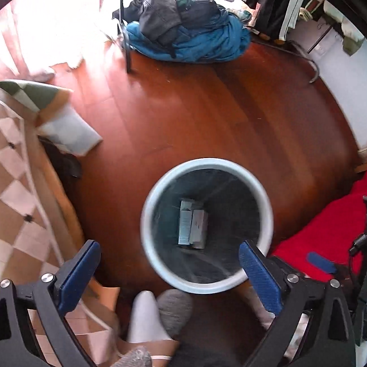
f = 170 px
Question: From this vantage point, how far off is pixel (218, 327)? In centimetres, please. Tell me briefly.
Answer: 49.1cm.

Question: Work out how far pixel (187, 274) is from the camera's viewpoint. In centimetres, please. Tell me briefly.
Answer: About 30.2cm.

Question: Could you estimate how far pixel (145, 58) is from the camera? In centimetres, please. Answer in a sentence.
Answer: Its depth is about 66.7cm.

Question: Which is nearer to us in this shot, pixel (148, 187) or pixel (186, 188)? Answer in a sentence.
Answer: The closer one is pixel (186, 188).

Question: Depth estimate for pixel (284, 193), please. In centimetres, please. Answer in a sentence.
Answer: The depth is 64.8cm.

